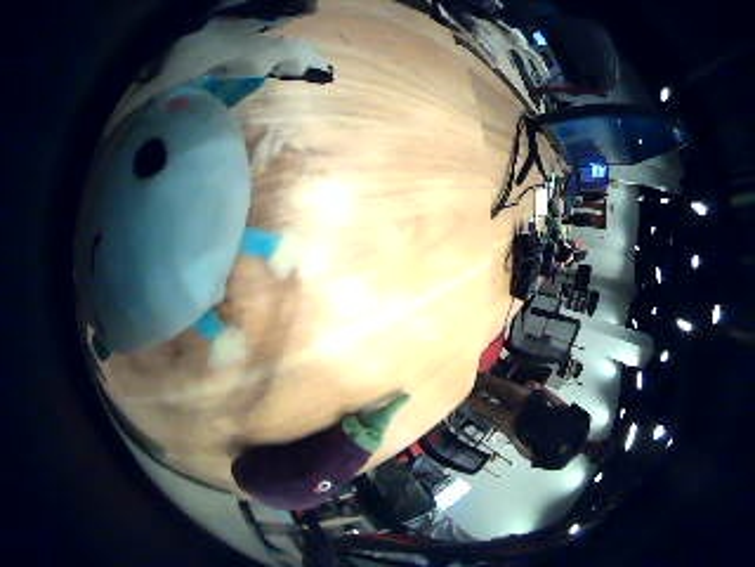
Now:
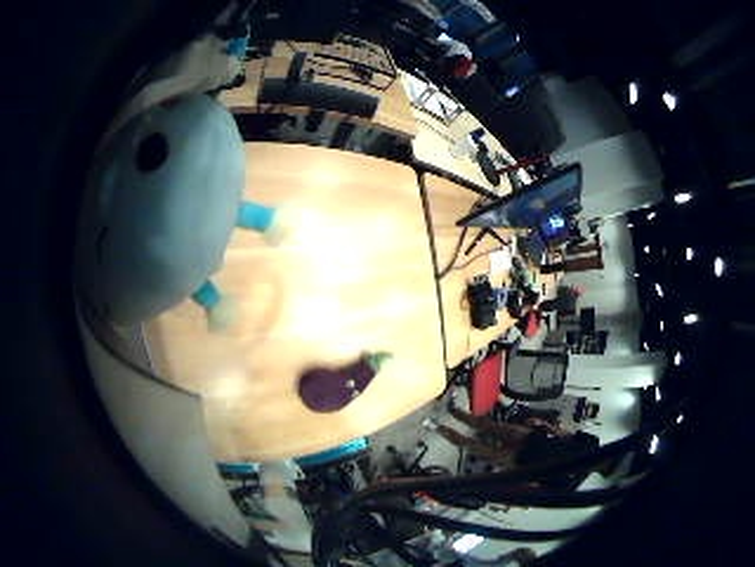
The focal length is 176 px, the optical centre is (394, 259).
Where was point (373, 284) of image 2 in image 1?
[352, 251]
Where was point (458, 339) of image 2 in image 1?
[495, 315]
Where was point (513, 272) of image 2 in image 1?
[548, 220]
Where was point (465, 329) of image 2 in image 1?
[505, 298]
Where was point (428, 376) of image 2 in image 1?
[456, 390]
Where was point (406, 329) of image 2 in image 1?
[436, 341]
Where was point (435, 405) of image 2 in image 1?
hidden
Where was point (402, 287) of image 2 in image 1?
[434, 249]
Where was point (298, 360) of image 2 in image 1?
[220, 432]
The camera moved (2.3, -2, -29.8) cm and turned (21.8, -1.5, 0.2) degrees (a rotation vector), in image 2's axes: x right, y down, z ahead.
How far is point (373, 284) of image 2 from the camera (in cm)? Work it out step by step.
Match in image 1: (352, 251)
Lens distortion: small
Without the rotation = (352, 251) rotated by (-21.8, 1.5, -0.2) degrees = (355, 320)
Parallax in y = 320 - 284 = 36 px
Pixels from centre = 320 - 259 = 61 px
Depth = (focal length · move down - pixels from centre · move ahead) / parallax = (176 · (-2) - 61 · (-29.8)) / 36 = (-352 - (-1817.8)) / 36 = 1465.8 / 36 = 40.7 cm
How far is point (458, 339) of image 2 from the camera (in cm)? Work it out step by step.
Match in image 1: (495, 315)
Lens distortion: too large to triangulate
Estimated depth ≈ 60.9 cm
